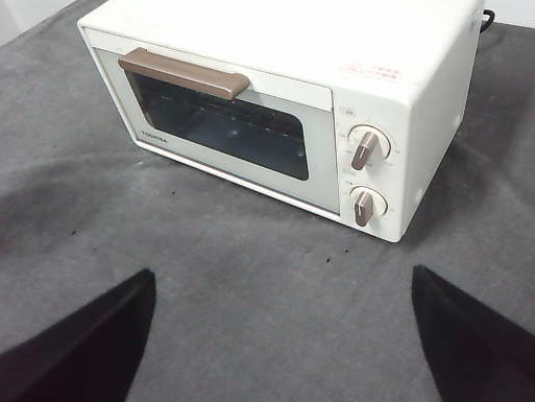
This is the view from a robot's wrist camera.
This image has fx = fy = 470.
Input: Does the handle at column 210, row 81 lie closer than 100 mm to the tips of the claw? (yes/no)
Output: No.
